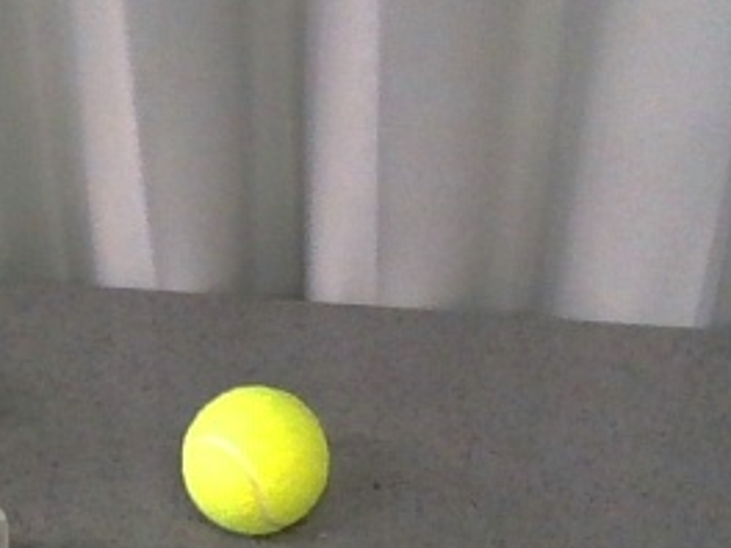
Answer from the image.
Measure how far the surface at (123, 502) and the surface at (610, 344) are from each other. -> around 312 mm
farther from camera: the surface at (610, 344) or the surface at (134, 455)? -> the surface at (610, 344)
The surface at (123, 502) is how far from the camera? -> around 527 mm
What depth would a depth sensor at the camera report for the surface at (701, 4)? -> around 597 mm
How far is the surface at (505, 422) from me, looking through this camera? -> around 598 mm
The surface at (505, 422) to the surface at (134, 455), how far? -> around 198 mm
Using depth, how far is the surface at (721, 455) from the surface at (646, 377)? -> around 75 mm
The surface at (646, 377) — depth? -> around 644 mm
